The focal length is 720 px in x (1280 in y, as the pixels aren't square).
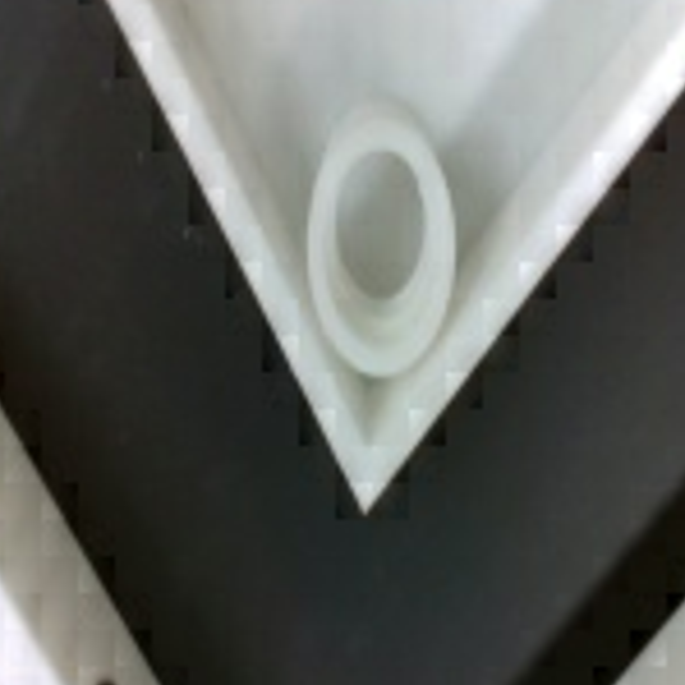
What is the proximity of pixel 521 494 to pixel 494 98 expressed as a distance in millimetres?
61

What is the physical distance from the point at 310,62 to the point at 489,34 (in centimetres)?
4.3

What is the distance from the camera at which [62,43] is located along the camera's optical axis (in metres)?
0.177

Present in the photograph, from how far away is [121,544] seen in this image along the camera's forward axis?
19.7 centimetres

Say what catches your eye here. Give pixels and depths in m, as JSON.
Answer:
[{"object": "round socket", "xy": [379, 236], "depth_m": 0.179}]

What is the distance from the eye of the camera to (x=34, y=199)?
0.183m

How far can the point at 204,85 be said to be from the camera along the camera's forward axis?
0.158 metres

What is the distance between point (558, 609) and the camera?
0.655 feet

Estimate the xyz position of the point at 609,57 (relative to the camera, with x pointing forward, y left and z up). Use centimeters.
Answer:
(17.0, -6.3, 3.8)

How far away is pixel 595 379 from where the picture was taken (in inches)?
7.43

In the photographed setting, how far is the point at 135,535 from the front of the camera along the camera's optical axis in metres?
0.197

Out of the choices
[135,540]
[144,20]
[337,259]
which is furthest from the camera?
[135,540]

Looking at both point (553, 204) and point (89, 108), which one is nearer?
point (553, 204)

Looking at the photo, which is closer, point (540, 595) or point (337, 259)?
point (337, 259)

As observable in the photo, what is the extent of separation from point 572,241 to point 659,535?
5.4 centimetres

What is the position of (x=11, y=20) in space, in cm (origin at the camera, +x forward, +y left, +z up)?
(17.7, 7.8, 4.3)

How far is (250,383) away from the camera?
19.0cm
